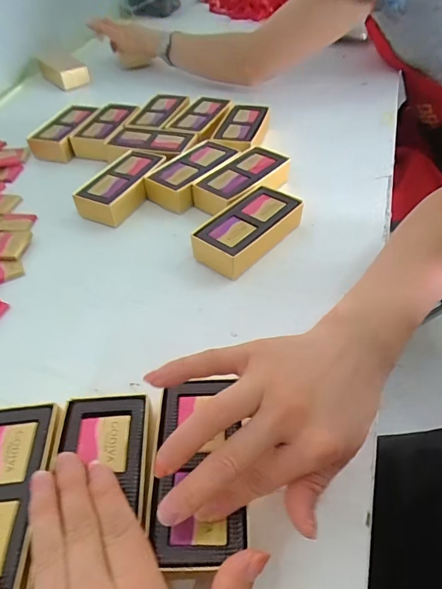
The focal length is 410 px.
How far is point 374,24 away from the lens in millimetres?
667

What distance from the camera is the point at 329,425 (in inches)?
8.39

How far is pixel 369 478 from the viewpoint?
267 mm

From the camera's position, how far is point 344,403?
0.723 ft

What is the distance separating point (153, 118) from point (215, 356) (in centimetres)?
46.9

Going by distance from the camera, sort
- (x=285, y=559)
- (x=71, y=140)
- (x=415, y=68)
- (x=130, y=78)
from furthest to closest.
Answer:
(x=130, y=78), (x=415, y=68), (x=71, y=140), (x=285, y=559)

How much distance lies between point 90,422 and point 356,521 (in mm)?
181

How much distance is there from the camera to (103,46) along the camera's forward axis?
81.3cm

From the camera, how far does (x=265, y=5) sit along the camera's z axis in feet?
3.067

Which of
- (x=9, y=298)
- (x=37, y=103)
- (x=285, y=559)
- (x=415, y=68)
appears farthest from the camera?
(x=37, y=103)

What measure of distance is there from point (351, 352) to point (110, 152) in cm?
43.8

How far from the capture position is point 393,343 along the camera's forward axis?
25.6cm

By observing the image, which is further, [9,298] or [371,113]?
[371,113]

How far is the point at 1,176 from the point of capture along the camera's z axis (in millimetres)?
547

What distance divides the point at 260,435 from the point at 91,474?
0.106 m

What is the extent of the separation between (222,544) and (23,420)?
155 millimetres

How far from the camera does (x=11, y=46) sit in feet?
2.781

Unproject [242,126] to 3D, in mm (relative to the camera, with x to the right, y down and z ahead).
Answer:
(30, -233, 562)

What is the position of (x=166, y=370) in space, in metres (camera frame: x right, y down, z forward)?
(-0.031, 0.044, 0.232)

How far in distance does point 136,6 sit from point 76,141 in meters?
0.600

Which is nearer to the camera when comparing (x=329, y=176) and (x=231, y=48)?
(x=231, y=48)

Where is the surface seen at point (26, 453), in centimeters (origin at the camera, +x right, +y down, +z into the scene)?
(-12.5, 10.3, 26.1)

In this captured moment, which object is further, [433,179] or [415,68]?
[433,179]
